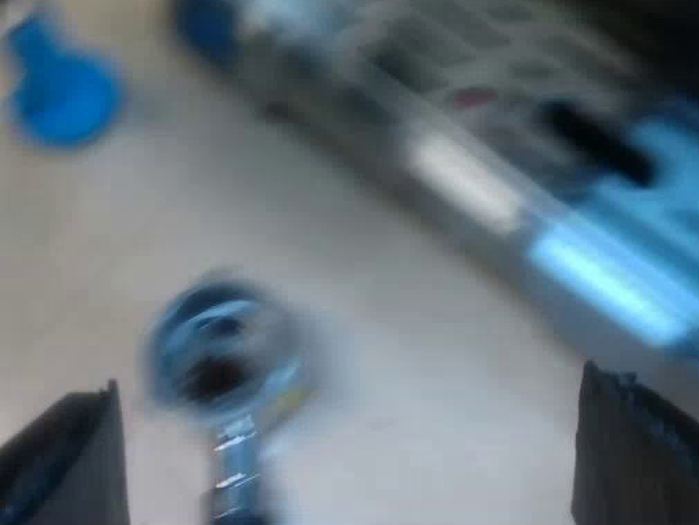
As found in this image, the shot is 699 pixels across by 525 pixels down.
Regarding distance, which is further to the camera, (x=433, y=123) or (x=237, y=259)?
(x=237, y=259)

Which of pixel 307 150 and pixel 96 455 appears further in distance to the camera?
pixel 307 150

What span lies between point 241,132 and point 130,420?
146 millimetres

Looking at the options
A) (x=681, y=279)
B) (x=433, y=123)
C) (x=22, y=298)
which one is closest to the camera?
(x=681, y=279)

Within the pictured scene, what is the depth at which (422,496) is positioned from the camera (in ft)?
1.125

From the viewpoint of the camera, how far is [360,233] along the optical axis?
0.387 meters

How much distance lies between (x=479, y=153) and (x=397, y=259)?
0.224ft

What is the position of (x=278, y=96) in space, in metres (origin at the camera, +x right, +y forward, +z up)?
(-0.033, 0.391, 0.077)

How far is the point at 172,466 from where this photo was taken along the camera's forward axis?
0.353 meters

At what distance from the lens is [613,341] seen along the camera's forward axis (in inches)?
13.06

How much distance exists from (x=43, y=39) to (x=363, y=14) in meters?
0.140

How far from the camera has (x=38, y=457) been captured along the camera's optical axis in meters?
0.087

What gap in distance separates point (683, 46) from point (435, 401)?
178mm

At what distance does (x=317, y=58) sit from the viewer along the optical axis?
0.360m

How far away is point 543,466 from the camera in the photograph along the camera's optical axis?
0.344 meters

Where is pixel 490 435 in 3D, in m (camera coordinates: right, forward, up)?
(0.058, 0.350, -0.072)

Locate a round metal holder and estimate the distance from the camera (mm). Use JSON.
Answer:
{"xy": [219, 352], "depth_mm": 340}

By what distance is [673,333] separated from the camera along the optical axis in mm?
305
